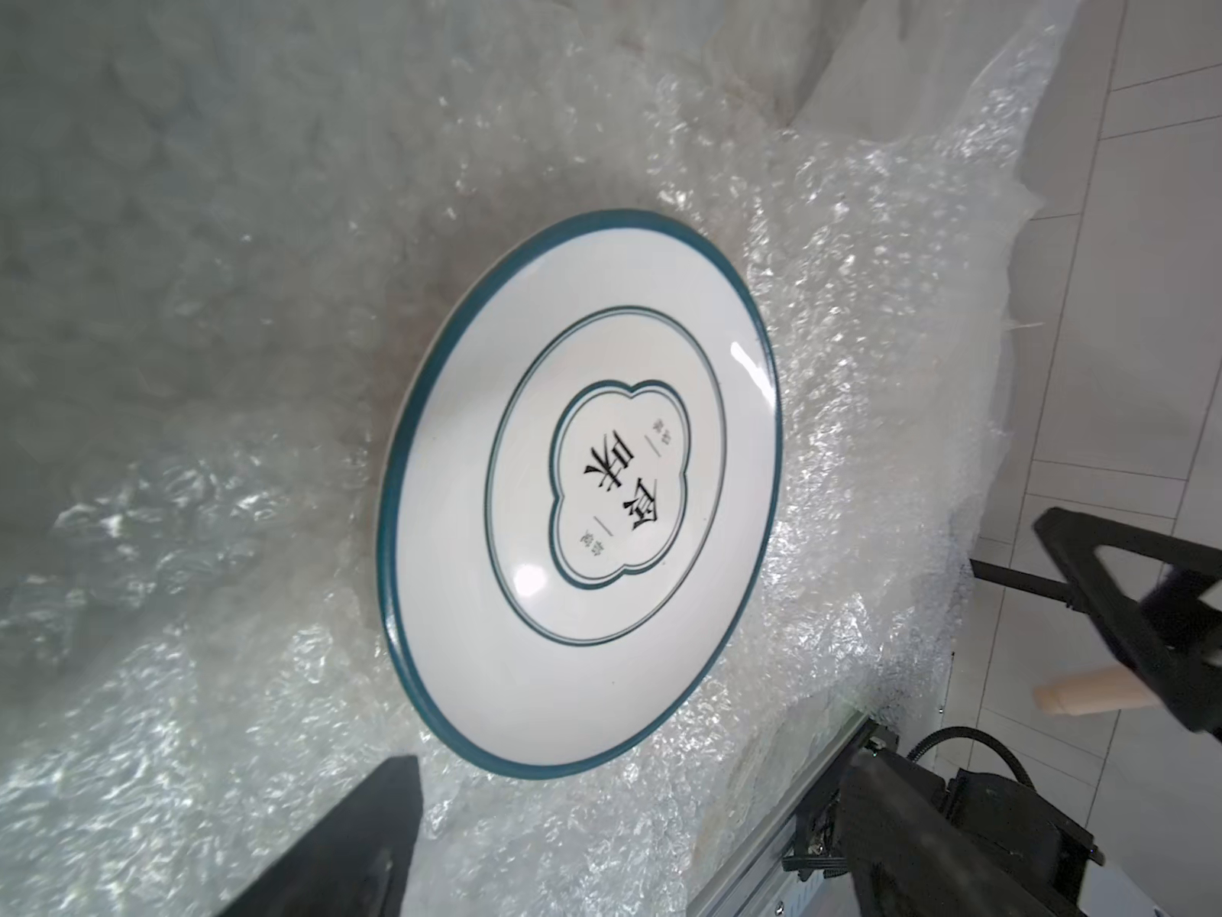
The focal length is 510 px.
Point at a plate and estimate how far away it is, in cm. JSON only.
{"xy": [583, 475], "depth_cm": 17.2}
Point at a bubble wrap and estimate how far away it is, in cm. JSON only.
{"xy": [221, 192], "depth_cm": 9.8}
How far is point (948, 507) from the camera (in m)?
0.457
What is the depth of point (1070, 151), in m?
0.491
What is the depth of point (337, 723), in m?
0.132
